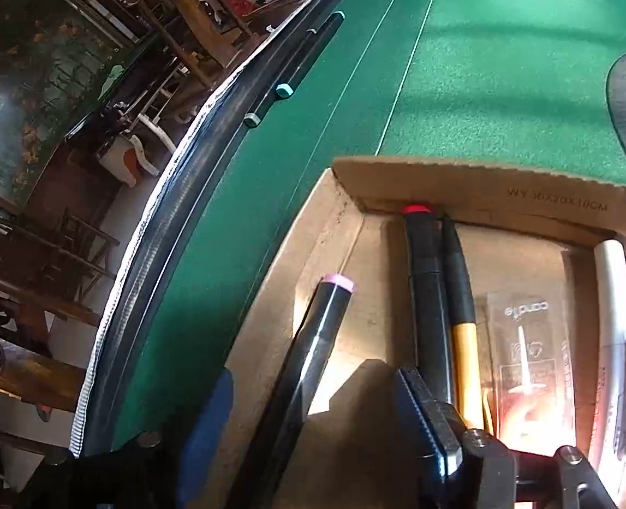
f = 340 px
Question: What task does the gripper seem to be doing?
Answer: It seems to be picking up markers or placing them in a cardboard box.

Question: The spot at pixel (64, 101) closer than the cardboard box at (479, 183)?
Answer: No

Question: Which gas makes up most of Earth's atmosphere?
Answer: Nitrogen

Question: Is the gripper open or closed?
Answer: The gripper is open, with its two jaws spread apart.

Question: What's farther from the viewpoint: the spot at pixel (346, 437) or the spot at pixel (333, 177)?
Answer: The spot at pixel (333, 177)

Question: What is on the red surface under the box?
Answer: The surface under the box is green, not red, and some dark markers are also lying on it.

